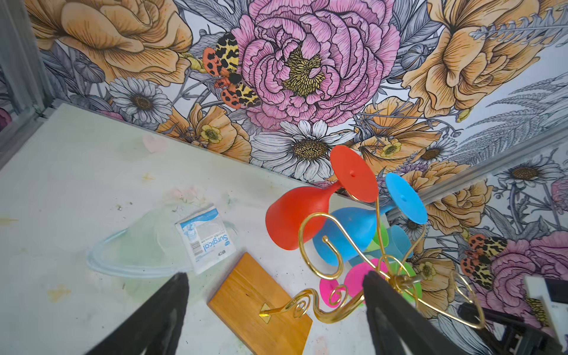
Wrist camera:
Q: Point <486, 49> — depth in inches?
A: 16.0 inches
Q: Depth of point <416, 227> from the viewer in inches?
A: 33.1 inches
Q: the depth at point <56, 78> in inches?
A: 16.6 inches
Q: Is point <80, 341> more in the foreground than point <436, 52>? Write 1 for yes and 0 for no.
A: 1
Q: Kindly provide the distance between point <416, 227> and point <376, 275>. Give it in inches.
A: 37.2 inches
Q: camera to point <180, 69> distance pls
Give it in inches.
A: 16.5 inches
